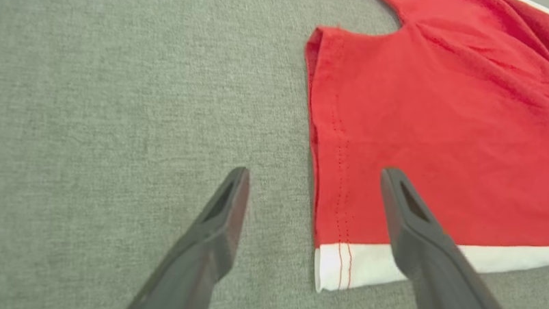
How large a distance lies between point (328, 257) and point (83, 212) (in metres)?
0.10

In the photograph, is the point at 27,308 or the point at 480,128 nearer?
the point at 27,308

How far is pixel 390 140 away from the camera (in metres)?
0.20

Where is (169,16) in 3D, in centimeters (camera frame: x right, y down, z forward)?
(-5.8, -7.7, 19.2)

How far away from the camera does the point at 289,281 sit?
0.15 meters

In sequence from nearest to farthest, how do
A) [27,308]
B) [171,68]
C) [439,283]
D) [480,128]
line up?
[439,283] → [27,308] → [171,68] → [480,128]

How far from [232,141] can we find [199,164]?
19mm

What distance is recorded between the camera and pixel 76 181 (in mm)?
145

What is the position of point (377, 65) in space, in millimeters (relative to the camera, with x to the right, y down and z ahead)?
(67, -59, 216)

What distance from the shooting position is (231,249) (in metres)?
0.09

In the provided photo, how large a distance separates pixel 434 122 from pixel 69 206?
203 mm

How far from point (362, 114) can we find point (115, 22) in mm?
142

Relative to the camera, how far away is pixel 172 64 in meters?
0.18

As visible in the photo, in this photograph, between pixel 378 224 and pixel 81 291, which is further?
pixel 378 224

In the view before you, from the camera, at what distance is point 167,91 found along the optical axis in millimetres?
171

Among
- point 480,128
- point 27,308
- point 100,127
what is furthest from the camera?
point 480,128

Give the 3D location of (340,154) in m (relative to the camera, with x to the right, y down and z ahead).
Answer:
(0.035, 0.000, 0.179)

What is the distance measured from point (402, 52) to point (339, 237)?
14.2cm

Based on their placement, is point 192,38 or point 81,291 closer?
point 81,291

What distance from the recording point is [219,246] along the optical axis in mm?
85

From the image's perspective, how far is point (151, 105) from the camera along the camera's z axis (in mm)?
166

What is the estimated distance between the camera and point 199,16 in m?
0.20

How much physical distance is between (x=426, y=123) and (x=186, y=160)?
0.15m
